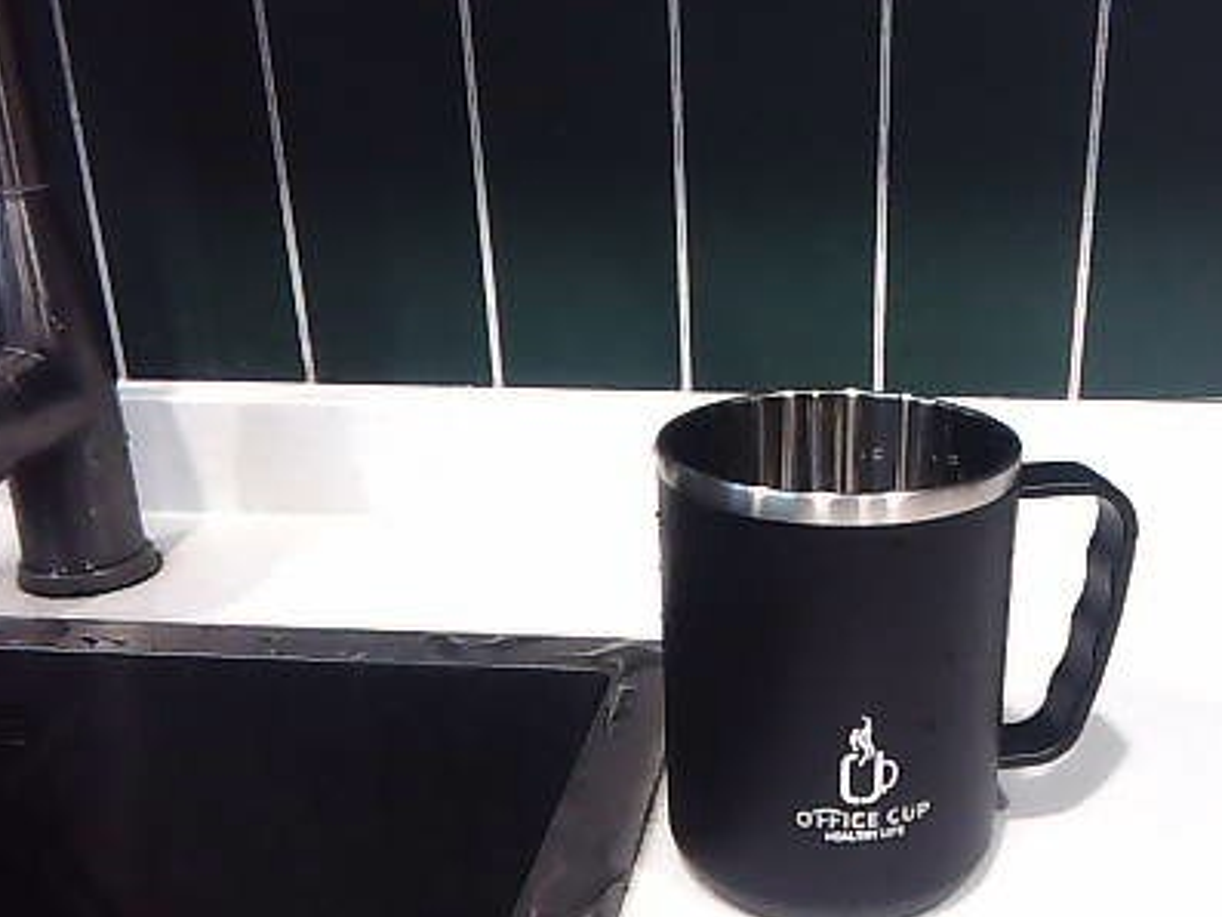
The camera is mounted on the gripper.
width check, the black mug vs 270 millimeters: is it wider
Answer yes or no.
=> No
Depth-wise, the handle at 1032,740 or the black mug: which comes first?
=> The black mug
